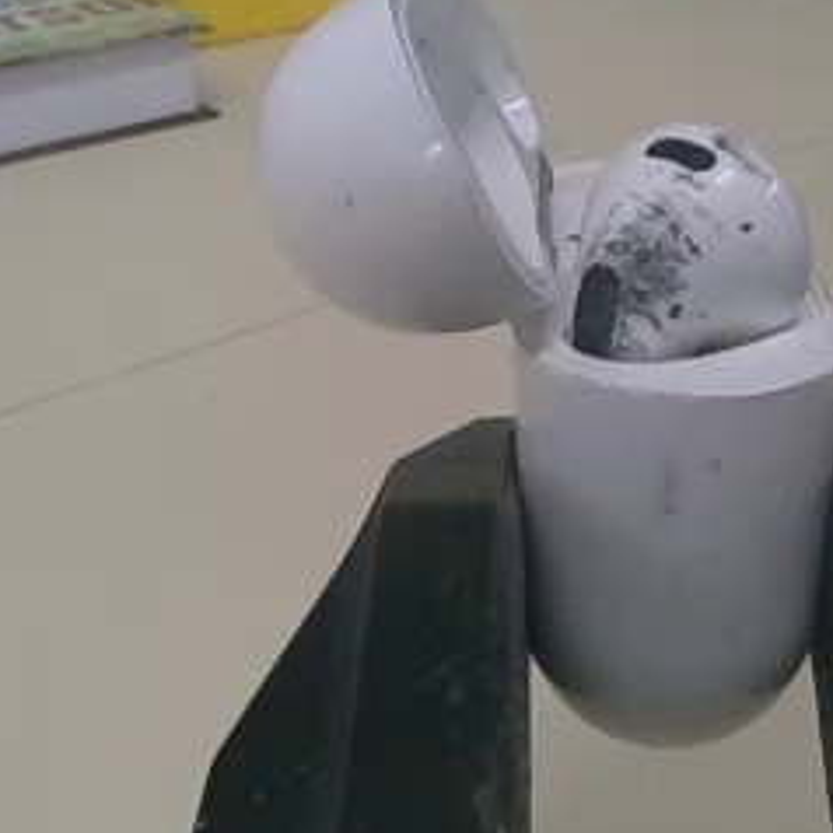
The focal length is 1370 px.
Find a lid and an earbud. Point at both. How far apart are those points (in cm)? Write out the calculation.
Lid: at (400, 152), depth ~ 7.0 cm
Earbud: at (687, 267), depth ~ 7.5 cm
Gap across the image ~ 1.6 cm
Depth gap = 7.5 - 7.0 = 0.5 cm
Straight-line distance = sqrt(gap across the image**2 + depth gap**2) = sqrt(1.6**2 + 0.5**2) = 1.7 cm
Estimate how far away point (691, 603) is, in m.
0.078
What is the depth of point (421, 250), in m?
0.072
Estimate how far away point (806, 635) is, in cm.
8.5
